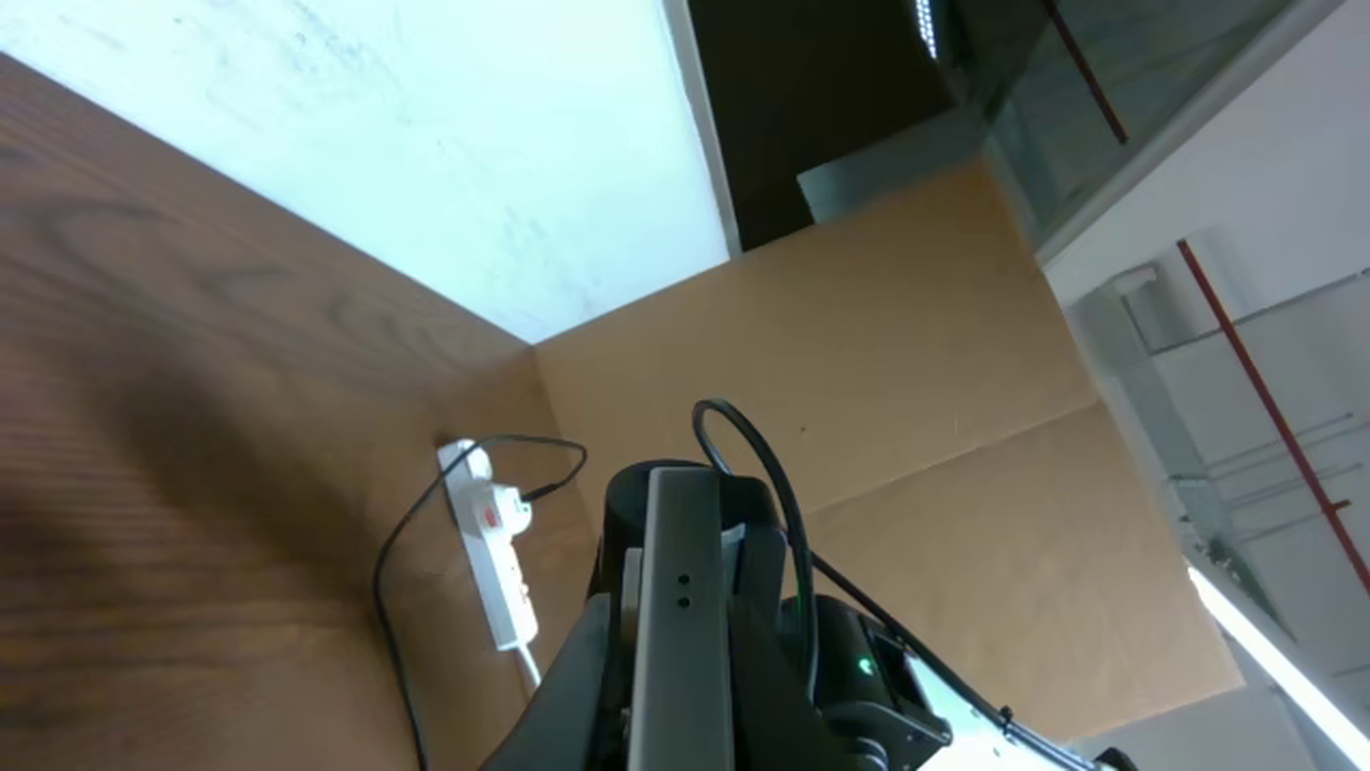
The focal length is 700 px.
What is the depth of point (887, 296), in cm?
104.0
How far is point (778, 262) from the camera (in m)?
1.081
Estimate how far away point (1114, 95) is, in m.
2.568
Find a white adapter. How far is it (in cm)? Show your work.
Position in the image: (493, 515)
Endpoints: (472, 451), (532, 637)
Span in the image = sqrt((532 - 472)^2 + (637 - 451)^2) = 195 px
Actual span: about 19.2 cm
Distance from the camera = focal length * actual span / span in the image = 700 * 19.2 / 195 = 68.9 cm
